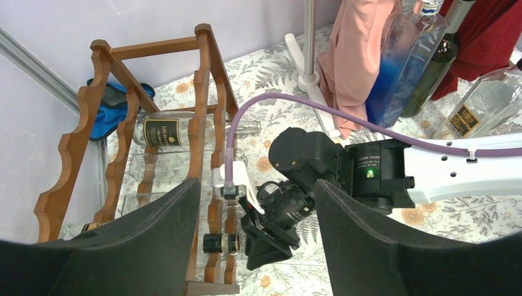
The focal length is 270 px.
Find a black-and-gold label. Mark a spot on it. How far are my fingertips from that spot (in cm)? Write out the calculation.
Where the fingertips would meet: pixel (258, 184), depth ≈ 14.9 cm
Black-and-gold label: pixel (160, 129), depth ≈ 60.4 cm
Ahead = object depth - fingertip depth = 60.4 - 14.9 = 45.5 cm
Right of the fingertips ≈ -23.1 cm
Down from the fingertips ≈ -6.8 cm
Distance = sqrt(ahead^2 + right^2 + down^2) = sqrt(45.5^2 + (-23.1)^2 + (-6.8)^2) = 51.5 cm
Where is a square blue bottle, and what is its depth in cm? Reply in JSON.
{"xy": [419, 26], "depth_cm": 38.9}
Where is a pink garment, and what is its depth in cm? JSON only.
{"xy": [350, 61], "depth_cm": 45.3}
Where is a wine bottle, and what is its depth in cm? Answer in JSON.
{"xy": [444, 55], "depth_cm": 47.6}
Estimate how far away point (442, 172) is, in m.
0.26
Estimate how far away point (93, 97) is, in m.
0.46
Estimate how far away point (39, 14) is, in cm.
53.7
